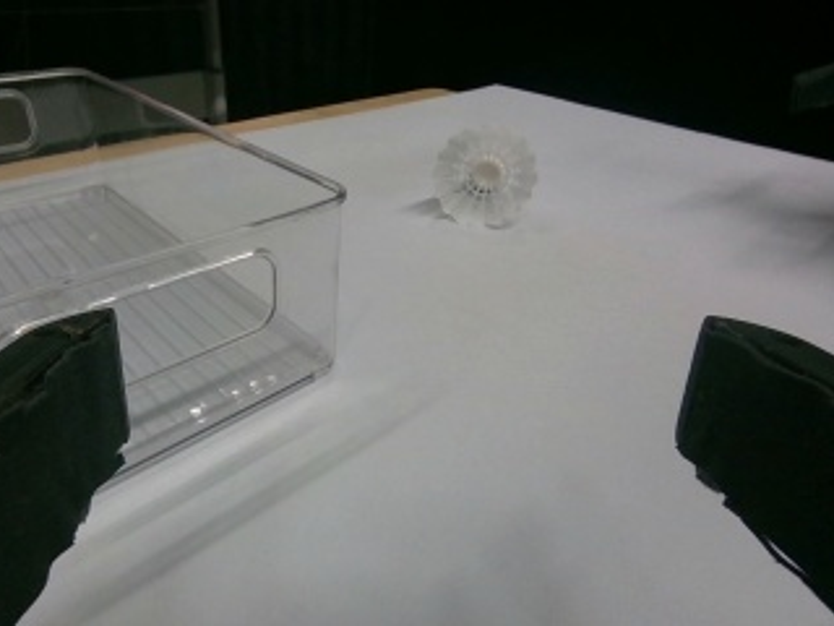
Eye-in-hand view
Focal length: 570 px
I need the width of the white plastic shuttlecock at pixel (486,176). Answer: ~64 mm
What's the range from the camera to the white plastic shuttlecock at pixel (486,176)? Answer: ~372 mm
